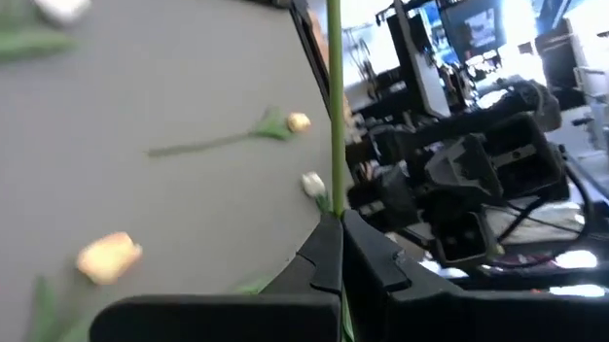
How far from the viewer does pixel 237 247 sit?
42.3cm

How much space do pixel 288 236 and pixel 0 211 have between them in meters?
0.356

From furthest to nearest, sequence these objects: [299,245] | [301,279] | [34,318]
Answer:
[299,245]
[34,318]
[301,279]

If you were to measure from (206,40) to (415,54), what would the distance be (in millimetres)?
933

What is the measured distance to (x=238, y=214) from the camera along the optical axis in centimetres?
43.9

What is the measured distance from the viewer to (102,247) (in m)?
0.266

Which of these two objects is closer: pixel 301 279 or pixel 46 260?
pixel 301 279

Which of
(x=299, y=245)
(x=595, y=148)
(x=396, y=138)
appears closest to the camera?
(x=299, y=245)

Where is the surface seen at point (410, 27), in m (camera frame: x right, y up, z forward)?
(0.408, 0.554, 1.213)

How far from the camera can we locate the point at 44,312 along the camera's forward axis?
0.239 m

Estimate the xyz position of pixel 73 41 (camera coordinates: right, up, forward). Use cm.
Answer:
(-22.6, 12.7, 30.8)

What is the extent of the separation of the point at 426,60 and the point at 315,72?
2.473 ft

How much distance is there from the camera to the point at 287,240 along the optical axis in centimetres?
51.5

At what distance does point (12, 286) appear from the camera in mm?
232

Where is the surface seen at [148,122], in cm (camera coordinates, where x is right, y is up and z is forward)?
(-17.6, 5.4, 35.5)

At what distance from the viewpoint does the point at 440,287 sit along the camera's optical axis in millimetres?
58

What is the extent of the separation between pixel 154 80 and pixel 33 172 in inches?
6.50

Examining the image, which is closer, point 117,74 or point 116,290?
point 116,290

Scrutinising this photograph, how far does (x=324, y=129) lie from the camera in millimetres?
712

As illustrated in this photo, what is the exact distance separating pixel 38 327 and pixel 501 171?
0.390m

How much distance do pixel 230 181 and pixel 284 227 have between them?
5.19 inches

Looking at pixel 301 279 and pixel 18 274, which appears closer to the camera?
pixel 301 279

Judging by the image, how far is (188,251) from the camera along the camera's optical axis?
360mm
